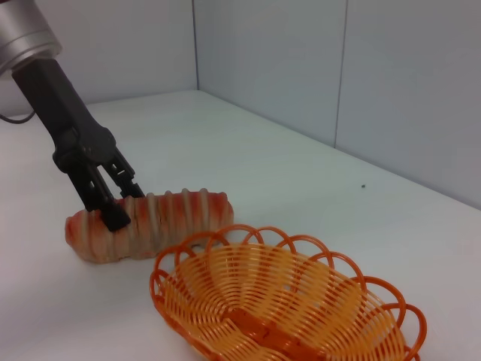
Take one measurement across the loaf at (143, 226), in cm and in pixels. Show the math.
Real span ~ 14.6 cm
Opposite edges: (65, 236), (233, 216)
Span in pixels = sqrt((233 - 65)**2 + (236 - 216)**2) = 169 px
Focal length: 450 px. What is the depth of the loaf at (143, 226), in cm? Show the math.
Depth = focal length * real span / span in pixels = 450 * 14.6 / 169 = 38.9 cm
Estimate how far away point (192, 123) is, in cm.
75.3
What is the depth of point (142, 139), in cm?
68.6
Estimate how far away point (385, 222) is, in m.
0.445
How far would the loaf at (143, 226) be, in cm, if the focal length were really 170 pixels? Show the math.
Depth = focal length * real span / span in pixels = 170 * 14.6 / 169 = 14.7 cm
